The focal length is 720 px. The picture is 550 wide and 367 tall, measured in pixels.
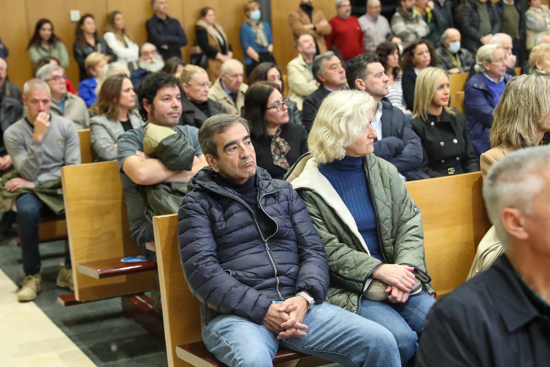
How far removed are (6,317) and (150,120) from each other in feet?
4.30

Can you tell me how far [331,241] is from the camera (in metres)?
2.63

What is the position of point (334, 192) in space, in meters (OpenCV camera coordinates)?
(0.22, 0.03, 2.71)

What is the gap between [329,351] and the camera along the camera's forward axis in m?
2.34

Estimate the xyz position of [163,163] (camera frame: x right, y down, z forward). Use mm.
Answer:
(-511, -93, 3280)

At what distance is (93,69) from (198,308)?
15.2 ft

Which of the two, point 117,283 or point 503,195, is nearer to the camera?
point 503,195

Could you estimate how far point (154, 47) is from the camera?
27.1ft

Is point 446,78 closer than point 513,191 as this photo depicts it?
No

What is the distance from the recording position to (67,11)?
9.21 m

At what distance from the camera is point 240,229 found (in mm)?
2475

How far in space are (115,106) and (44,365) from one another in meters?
1.70

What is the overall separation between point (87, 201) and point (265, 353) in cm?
157

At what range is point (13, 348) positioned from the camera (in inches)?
133

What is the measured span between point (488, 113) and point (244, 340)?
325cm

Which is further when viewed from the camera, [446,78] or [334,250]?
[446,78]

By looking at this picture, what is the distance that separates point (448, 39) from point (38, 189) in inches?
200

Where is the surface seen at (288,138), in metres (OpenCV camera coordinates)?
(0.07, -0.24, 3.80)

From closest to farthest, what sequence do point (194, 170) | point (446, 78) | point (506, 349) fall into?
point (506, 349) → point (194, 170) → point (446, 78)

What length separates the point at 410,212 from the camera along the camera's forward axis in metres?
2.73

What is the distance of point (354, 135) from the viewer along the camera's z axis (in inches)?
106

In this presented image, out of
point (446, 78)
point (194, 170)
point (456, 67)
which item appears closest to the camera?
point (194, 170)

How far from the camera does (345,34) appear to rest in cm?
978
